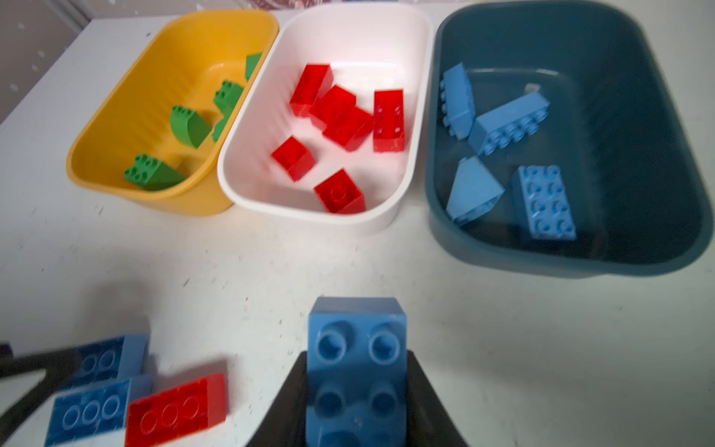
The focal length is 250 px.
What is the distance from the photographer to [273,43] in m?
0.27

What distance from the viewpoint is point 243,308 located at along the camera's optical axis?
22.7 centimetres

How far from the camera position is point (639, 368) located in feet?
0.57

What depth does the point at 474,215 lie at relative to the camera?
220mm

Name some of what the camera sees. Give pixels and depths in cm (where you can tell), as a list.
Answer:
- light blue studded plastic brick (358, 386): 7.6 cm
- white rounded plastic tub (309, 219): 17.9 cm
- dark teal plastic tub (503, 263)
- yellow plastic tub (116, 116): 27.3 cm

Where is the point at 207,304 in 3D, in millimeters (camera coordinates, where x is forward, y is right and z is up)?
(233, -138, -74)

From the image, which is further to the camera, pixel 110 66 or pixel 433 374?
pixel 110 66

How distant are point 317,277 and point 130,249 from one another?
21.1 centimetres

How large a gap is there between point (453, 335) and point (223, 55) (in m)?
0.43

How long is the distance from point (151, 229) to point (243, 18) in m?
0.26

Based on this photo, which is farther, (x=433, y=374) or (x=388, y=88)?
(x=388, y=88)

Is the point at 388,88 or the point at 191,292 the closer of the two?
the point at 191,292

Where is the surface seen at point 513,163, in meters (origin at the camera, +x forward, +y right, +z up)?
(0.242, 0.152, 0.050)

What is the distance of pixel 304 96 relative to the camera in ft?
0.95

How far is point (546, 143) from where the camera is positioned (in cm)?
24.5

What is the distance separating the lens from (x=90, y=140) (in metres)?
0.26

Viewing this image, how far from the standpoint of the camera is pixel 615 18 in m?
0.22

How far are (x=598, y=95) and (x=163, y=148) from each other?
1.574 ft
